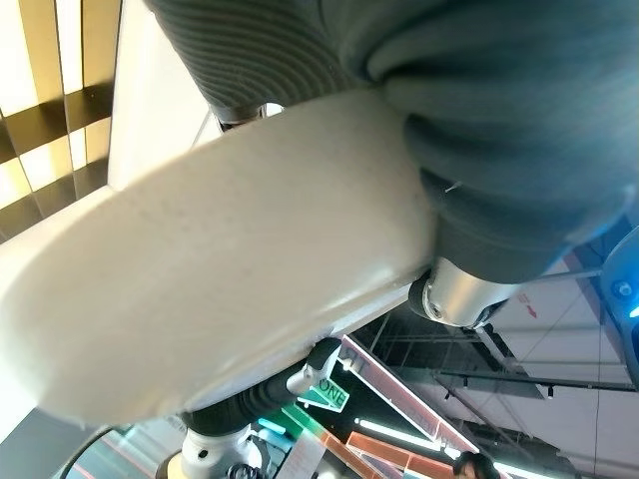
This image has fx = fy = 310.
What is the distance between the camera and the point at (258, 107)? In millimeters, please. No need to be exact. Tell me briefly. 93 millimetres from the camera.
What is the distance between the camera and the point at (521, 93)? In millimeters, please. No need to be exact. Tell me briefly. 47 millimetres from the camera.
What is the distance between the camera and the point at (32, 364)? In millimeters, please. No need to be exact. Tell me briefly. 73 millimetres from the camera.
